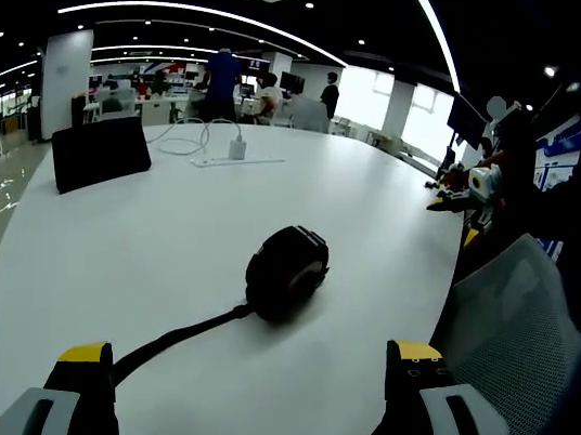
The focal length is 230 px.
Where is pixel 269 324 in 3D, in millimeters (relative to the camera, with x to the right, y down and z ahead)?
(-20, 108, 216)

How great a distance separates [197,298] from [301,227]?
13.1 centimetres

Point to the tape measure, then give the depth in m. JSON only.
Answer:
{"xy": [286, 271], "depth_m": 0.195}

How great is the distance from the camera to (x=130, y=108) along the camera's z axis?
2.192 m

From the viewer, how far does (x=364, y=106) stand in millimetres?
5520

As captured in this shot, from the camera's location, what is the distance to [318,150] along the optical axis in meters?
1.009

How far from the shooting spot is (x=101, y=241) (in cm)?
23.5

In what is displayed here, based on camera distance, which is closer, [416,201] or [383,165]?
[416,201]

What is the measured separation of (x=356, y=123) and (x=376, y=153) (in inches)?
188.80

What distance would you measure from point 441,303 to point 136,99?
143.02 inches

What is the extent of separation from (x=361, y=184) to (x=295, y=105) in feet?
3.910

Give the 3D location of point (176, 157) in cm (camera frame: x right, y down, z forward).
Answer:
(-30.6, -17.0, 55.9)

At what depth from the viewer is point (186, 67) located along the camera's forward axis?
4.999 metres

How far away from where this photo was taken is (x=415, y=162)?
2815 millimetres

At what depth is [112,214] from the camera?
0.288 meters

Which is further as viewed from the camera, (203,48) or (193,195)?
(203,48)

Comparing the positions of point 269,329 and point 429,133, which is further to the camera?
point 429,133

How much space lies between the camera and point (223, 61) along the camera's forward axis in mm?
2328
